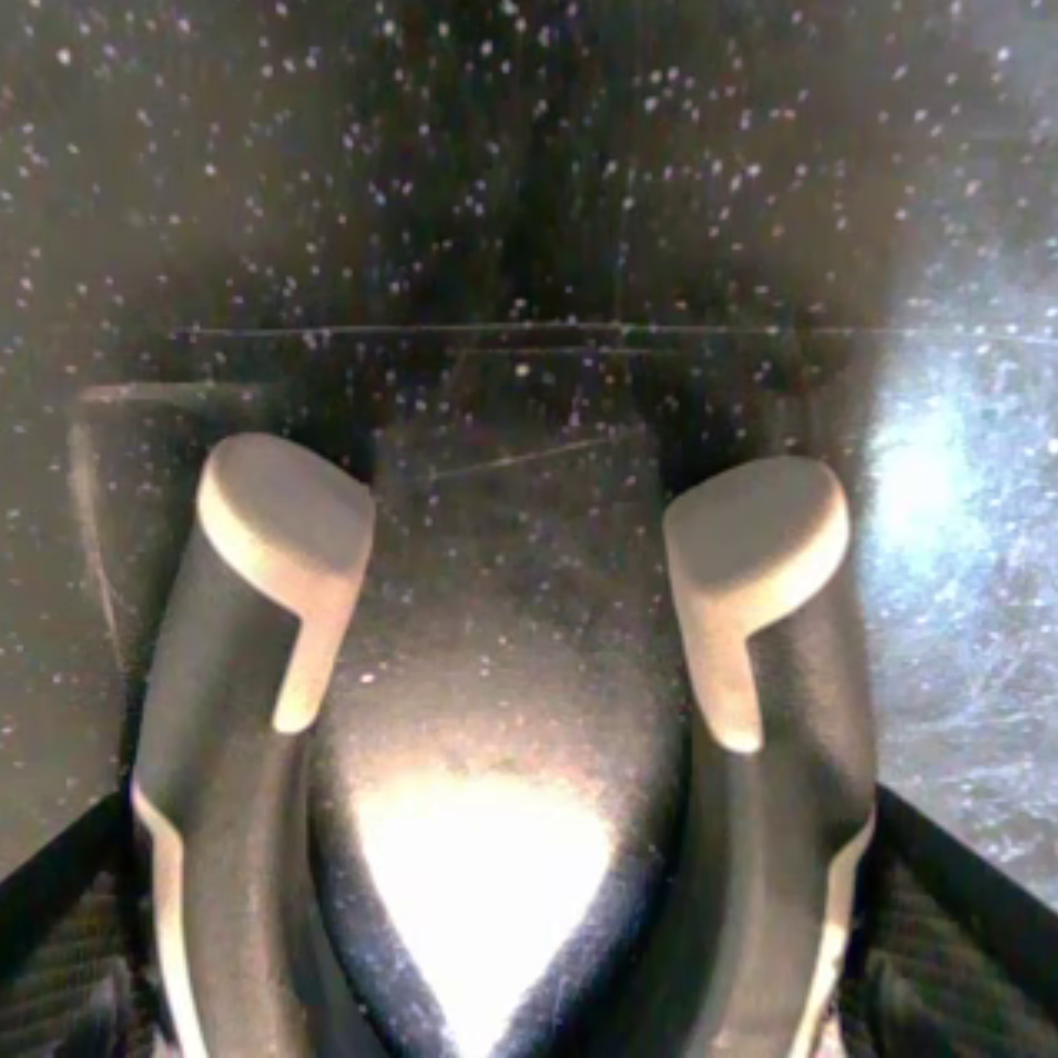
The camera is 2.9 inches above the work surface.
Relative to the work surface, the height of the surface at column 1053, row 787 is 0.0 inches.
